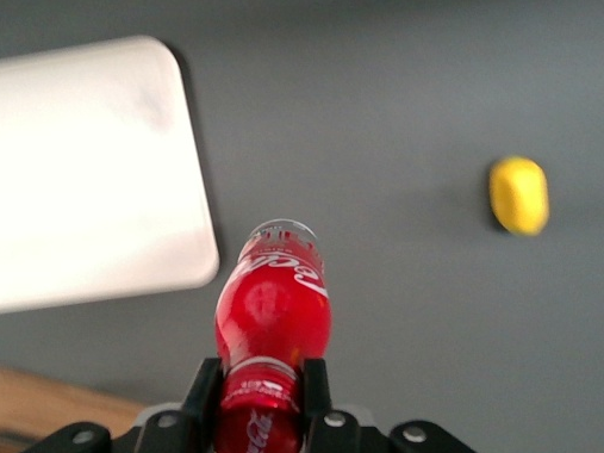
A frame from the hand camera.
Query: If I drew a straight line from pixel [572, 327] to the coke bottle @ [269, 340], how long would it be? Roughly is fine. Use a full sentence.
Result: The coke bottle @ [269, 340] lies at a distance from pixel [572, 327] of about 53 centimetres.
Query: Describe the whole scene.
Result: A black gripper at the bottom of the view is around a shiny red bottle with white lettering, above a plain grey surface. A pale, flat, round-cornered tray lies at the left, and a small yellow lump sits by itself on the right. A strip of brown, wood-like material shows in the lower left corner.
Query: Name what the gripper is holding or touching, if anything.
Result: A red Coca-Cola bottle
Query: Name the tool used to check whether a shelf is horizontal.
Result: A spirit level
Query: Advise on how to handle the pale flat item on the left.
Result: Grip it by the edge and keep it level
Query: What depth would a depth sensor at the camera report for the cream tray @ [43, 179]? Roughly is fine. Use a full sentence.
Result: Seen from the camera, the cream tray @ [43, 179] lies at a depth of 50 centimetres.
